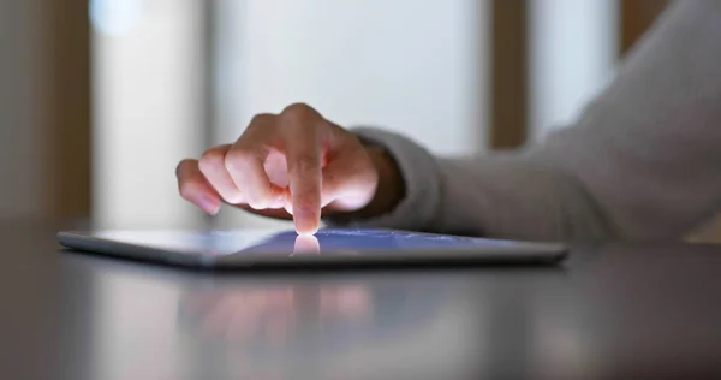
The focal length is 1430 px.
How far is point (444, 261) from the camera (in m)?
0.68
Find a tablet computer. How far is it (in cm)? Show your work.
Location: (307, 247)
Opposite edges: (58, 239), (566, 250)
Size in pixels = sqrt((566 - 58)^2 + (250 - 239)^2) = 508 px
Physical size ≈ 25.0 cm
Depth = focal length * physical size / size in pixels = 1430 * 25.0 / 508 = 70.4 cm
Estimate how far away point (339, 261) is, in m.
0.66
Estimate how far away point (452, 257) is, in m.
0.68
